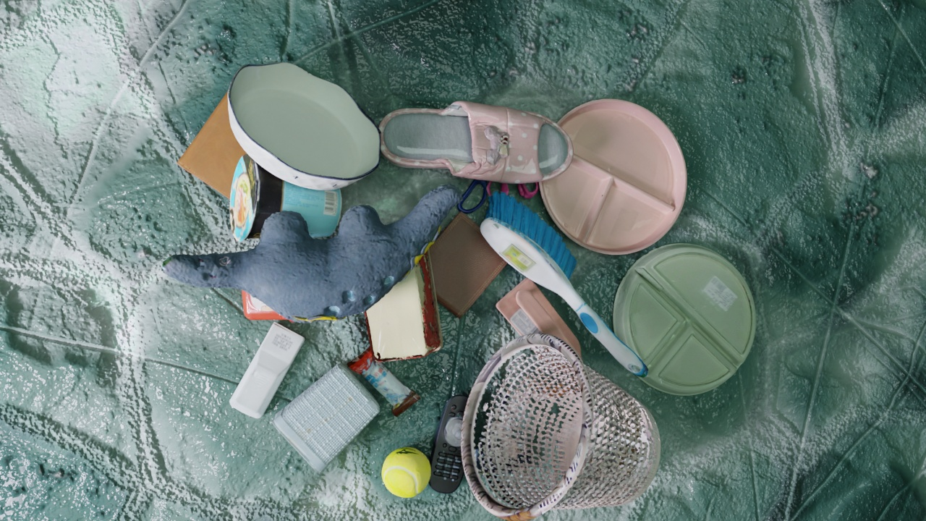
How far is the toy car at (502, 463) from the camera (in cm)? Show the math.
Edge pixels: (473, 460), (538, 460)
Physical size ~ 9.1 cm
Apparent size = 538 - 473 = 65 px
Focal length ~ 660 px
Depth = focal length * physical size / apparent size = 660 * 9.1 / 65 = 92.4 cm
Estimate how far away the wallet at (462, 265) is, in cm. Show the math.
Edge pixels: (486, 241), (437, 300)
Physical size ~ 10.8 cm
Apparent size = sqrt((486 - 437)**2 + (300 - 241)**2) = 77 px
Depth = focal length * physical size / apparent size = 660 * 10.8 / 77 = 92.6 cm
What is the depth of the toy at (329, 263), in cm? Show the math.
Edge pixels: (162, 265), (445, 220)
Physical size ~ 34.2 cm
Apparent size = sqrt((445 - 162)**2 + (265 - 220)**2) = 287 px
Depth = focal length * physical size / apparent size = 660 * 34.2 / 287 = 78.6 cm
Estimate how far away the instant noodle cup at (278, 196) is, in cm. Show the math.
Edge pixels: (229, 199), (342, 199)
Physical size ~ 14.6 cm
Apparent size = 342 - 229 = 113 px
Depth = focal length * physical size / apparent size = 660 * 14.6 / 113 = 85.3 cm
